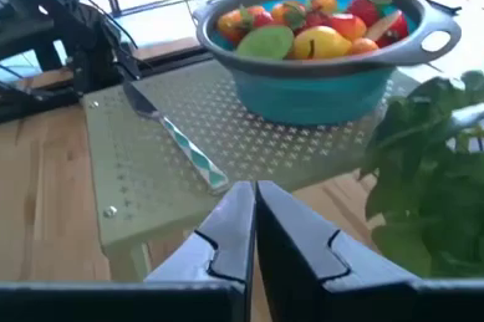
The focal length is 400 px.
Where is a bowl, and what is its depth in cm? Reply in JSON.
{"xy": [296, 92], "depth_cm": 30.8}
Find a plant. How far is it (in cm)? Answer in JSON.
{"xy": [479, 223], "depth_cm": 21.6}
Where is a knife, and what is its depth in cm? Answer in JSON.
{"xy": [214, 175], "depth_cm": 30.4}
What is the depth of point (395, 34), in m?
0.32
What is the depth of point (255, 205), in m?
0.09
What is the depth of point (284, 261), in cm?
7.6
